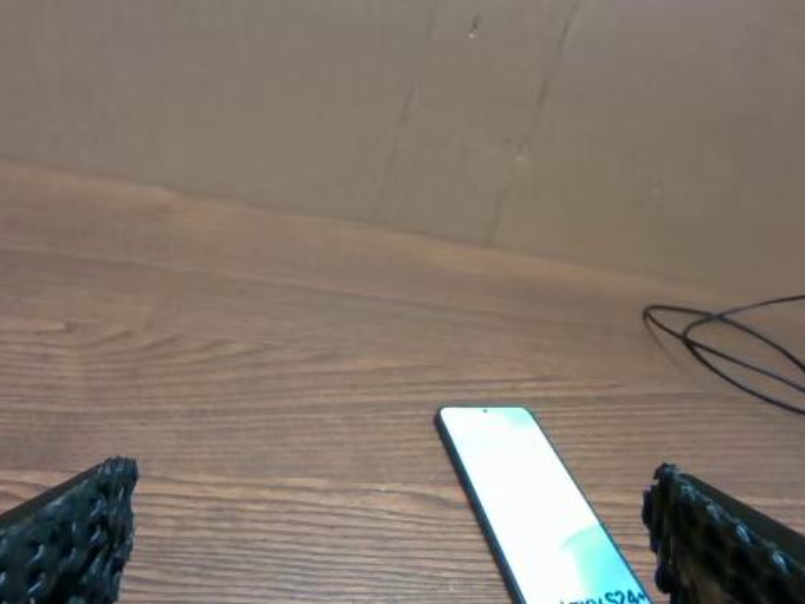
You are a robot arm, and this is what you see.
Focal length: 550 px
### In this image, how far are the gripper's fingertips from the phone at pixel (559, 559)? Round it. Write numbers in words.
twenty-four centimetres

